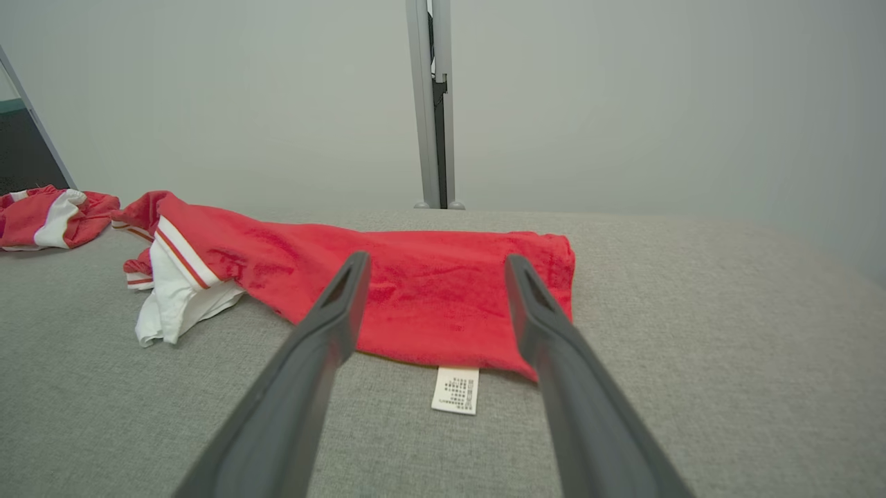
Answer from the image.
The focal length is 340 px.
Is the horizontal gap from the garment located at (219,254) to the left edge bigger than half the image width?
A) no
B) yes
=> A
If the garment located at (219,254) were slid sideways to the nearer side edge of the photo, which edge would it reach, left or right?
A) right
B) left
=> B
